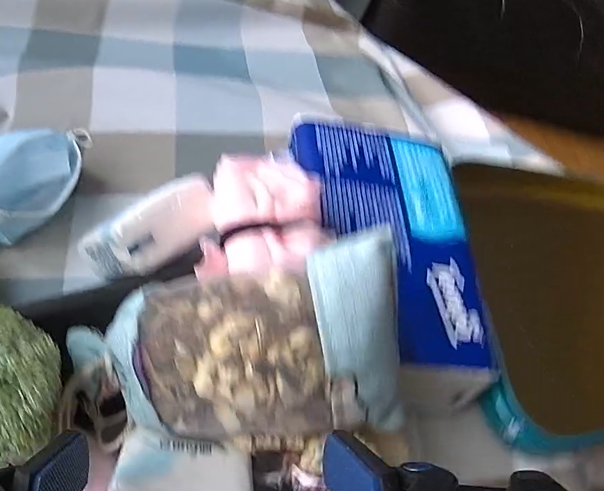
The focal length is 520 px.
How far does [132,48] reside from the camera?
40.1 cm

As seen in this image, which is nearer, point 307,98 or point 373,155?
point 373,155

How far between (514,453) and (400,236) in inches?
5.57

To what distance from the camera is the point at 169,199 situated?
0.23 m

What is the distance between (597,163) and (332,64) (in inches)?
44.71

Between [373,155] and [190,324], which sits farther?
[373,155]

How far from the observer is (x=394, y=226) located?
0.26 m

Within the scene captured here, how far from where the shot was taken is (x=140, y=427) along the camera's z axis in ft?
0.58

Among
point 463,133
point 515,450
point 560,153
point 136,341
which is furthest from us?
point 560,153

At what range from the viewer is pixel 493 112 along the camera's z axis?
1239 mm

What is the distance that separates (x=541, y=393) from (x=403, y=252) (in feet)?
0.45

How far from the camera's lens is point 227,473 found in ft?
0.55

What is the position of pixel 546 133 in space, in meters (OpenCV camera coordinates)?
(0.665, -0.314, 1.267)

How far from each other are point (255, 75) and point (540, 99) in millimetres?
1036

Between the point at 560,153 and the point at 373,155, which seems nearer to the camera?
the point at 373,155

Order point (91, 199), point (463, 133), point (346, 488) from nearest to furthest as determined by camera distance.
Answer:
point (346, 488) < point (91, 199) < point (463, 133)

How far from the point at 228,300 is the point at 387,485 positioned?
3.80 inches

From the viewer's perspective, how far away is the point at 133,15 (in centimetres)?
41.0

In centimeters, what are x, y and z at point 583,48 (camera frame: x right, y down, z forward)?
(68.6, -48.3, 104.4)

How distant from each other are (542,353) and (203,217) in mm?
231

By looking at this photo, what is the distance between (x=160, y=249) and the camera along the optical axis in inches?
8.69

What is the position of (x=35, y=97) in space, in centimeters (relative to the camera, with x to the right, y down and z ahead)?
(-19.5, -11.9, 34.4)

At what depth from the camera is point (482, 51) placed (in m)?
1.04
